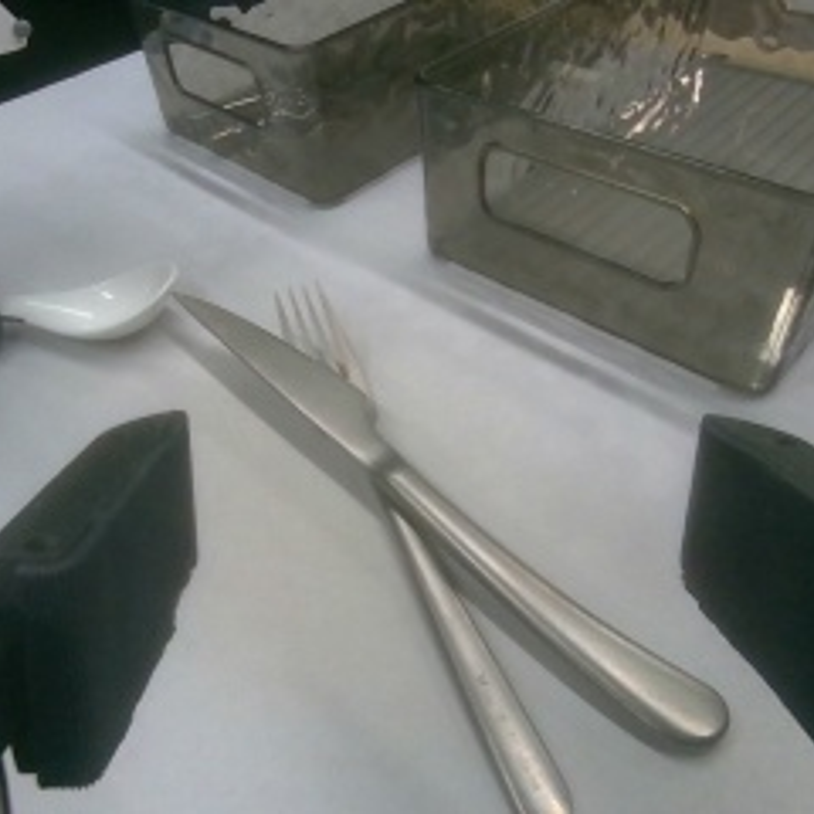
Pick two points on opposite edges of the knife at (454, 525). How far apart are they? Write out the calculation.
Actual span: about 22.7 cm
Opposite edges: (182, 296), (712, 742)
Span in the image = sqrt((712 - 182)^2 + (742 - 296)^2) = 693 px
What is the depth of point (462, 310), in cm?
29.5
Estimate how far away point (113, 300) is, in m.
0.309
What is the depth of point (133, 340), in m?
0.301
